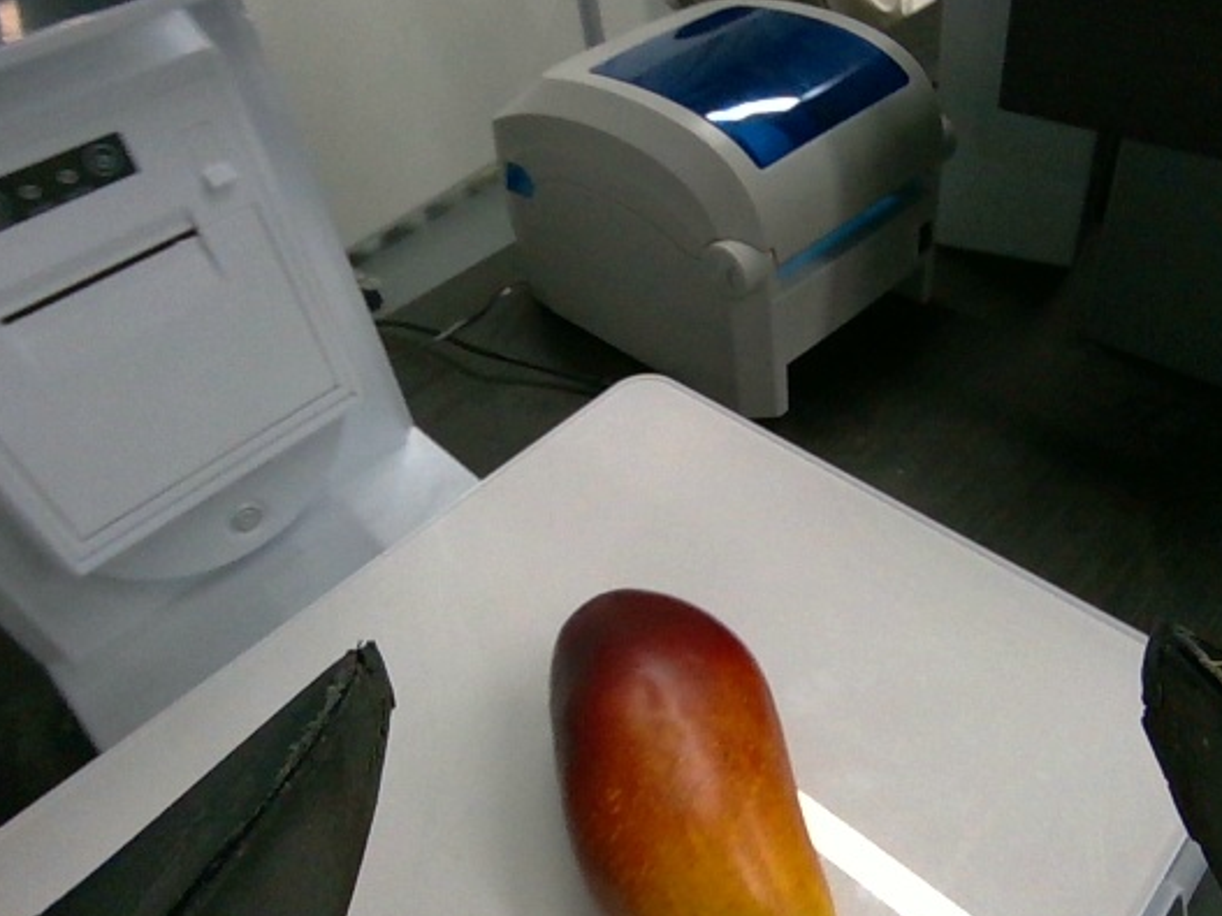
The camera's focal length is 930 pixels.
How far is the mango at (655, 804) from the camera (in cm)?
24.0
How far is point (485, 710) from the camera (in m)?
0.324
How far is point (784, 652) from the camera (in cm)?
33.1
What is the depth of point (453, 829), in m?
0.291
